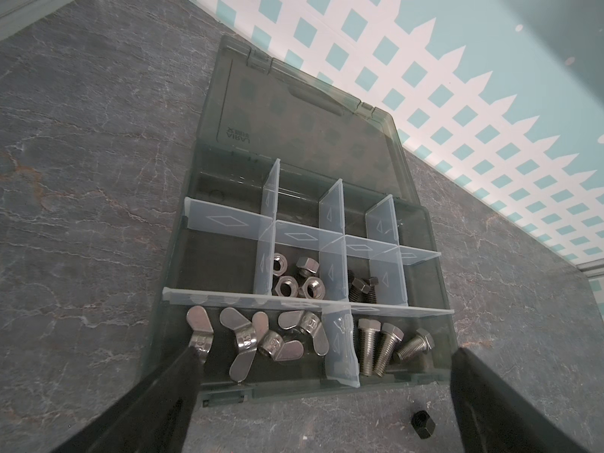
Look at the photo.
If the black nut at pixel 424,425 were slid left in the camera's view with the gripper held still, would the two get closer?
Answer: yes
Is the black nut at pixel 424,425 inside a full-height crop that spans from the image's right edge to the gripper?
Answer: yes
